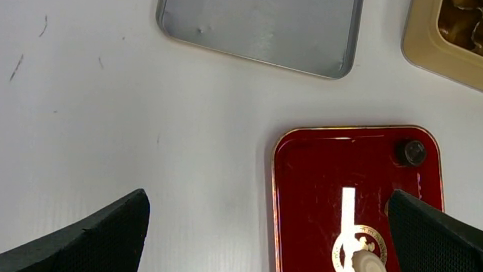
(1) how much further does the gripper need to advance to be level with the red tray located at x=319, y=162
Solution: Estimated 0.148 m.
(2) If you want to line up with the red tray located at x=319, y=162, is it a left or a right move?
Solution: right
